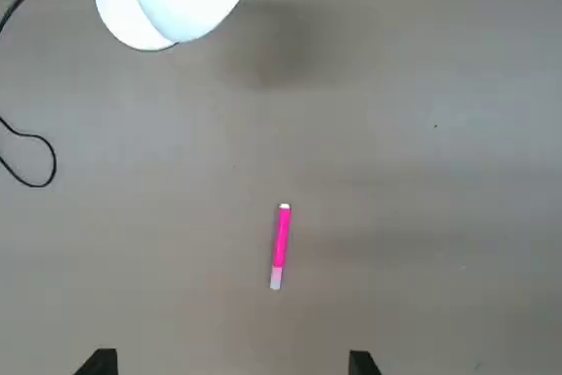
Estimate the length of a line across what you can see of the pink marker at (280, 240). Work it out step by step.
Physical span ≈ 13.5 cm
Edge pixels: (274, 289), (285, 203)
Apparent span = √((285 − 274)² + (289 − 203)²) = 87 px
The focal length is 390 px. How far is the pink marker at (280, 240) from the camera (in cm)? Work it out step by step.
Depth = focal length × physical span / apparent span = 390 × 13.5 / 87 = 60.5 cm
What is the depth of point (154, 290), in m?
0.62
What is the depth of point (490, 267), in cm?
61.2
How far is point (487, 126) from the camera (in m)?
0.57
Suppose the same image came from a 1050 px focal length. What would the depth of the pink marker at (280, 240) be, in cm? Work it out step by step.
Depth = focal length × physical span / apparent span = 1050 × 13.5 / 87 = 162.9 cm
